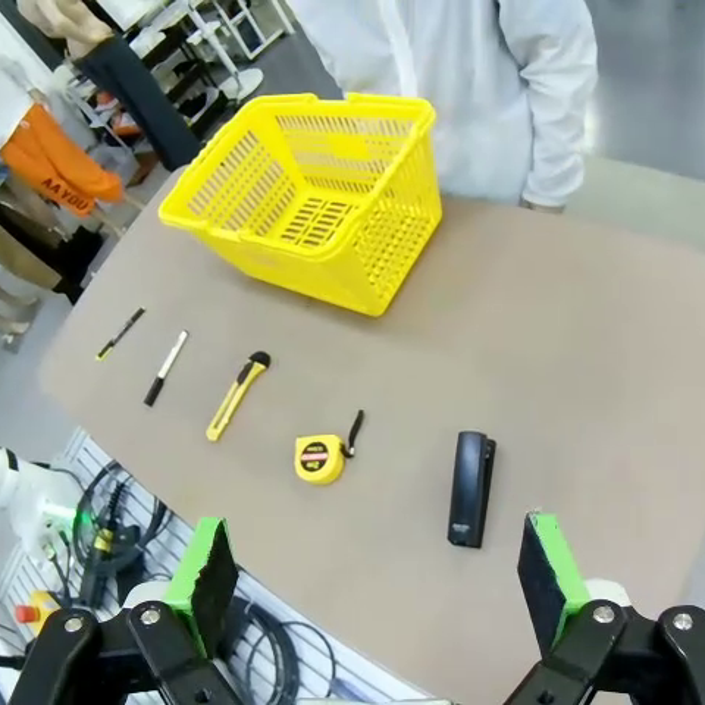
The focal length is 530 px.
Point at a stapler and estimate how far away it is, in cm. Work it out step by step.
Location: (475, 447)
Edge pixels: (462, 546), (478, 432)
Span in pixels = sqrt((478 - 462)**2 + (546 - 432)**2) = 115 px
True span ~ 11.6 cm
Distance = focal length * true span / span in pixels = 530 * 11.6 / 115 = 53.5 cm
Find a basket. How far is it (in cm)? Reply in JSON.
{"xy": [310, 191], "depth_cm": 87.0}
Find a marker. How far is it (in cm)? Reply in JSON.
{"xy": [184, 337], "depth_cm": 84.3}
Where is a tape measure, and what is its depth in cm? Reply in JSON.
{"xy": [320, 454], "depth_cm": 62.3}
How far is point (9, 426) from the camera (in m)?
2.541
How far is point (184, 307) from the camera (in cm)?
88.2
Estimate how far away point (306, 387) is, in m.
0.703
